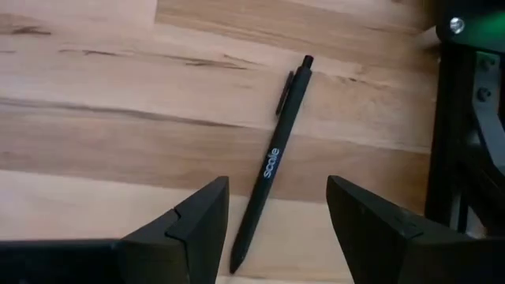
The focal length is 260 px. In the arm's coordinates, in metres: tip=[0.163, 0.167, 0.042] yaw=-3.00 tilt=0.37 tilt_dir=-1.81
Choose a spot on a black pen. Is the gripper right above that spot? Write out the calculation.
Black pen: at (271, 170)
Where the gripper would land: (261, 169)
Error right in the picture ≈ 0.006 m
Error up in the picture ≈ -0.001 m
Picture right, in the arm's axes = (cos(yaw), sin(yaw)) = (cos(-3.00), sin(-3.00)) = (-0.990, -0.141)
Picture up, in the arm's axes = (-sin(yaw), cos(yaw)) = (0.141, -0.990)
Move = error right * picture right + error up * picture up = 0.006 * (-0.990, -0.141) + (-0.001) * (0.141, -0.990) = (-0.006, 0.000) m
New position = tip + move = (0.163, 0.167) + (-0.006, 0.000) = (0.157, 0.167) m
Distance to move = sqrt((-0.006)^2 + 0.000^2) = 0.006 m
Lined up (within 0.02 m)? 0.006 < 0.02, so yes
